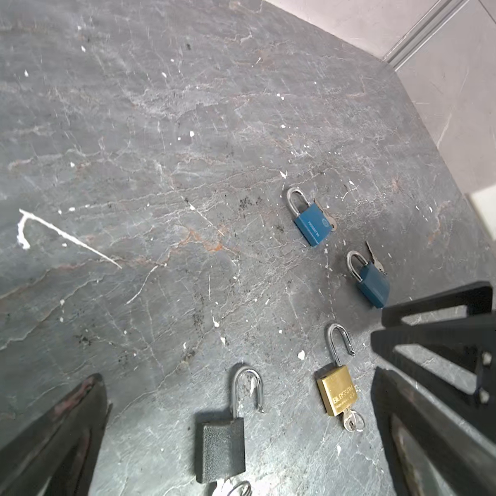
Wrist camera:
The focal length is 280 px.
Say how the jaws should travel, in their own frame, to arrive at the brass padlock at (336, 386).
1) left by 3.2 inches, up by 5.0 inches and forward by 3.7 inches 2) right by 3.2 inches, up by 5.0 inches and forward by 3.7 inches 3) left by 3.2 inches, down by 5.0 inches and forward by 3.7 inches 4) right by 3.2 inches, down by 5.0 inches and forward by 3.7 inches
4

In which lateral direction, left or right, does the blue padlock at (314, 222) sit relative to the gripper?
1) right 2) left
1

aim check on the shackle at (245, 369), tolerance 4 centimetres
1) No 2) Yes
1

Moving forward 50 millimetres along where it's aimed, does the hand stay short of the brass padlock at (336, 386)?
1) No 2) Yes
2

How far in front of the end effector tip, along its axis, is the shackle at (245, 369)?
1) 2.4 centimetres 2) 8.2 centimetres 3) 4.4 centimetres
2

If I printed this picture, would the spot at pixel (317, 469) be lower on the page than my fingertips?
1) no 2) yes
2

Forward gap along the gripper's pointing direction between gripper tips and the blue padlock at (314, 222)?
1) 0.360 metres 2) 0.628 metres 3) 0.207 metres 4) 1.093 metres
3

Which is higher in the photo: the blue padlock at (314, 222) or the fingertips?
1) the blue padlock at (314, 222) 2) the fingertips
1

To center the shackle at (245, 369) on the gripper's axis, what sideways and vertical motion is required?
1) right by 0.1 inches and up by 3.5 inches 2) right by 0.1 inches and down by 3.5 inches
2

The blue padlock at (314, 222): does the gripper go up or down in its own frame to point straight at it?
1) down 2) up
1

